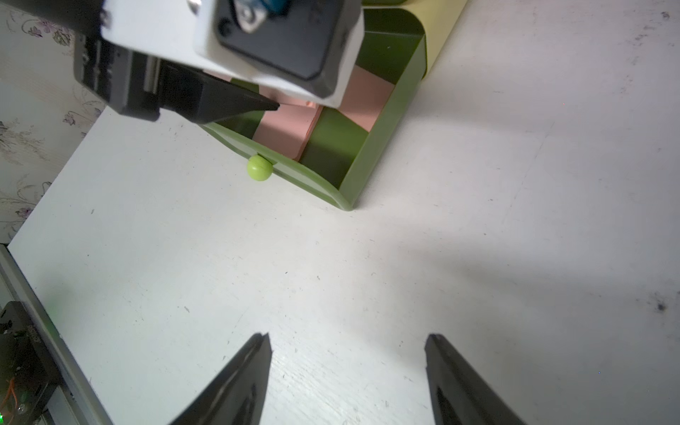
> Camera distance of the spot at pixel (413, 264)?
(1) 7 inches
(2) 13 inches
1
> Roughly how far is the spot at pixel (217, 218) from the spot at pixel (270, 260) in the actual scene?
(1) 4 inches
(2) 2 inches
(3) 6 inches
1
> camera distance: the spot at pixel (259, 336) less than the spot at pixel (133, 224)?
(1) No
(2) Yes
2
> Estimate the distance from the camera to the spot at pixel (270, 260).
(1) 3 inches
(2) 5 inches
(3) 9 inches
3
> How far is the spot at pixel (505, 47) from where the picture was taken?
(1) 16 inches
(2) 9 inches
2
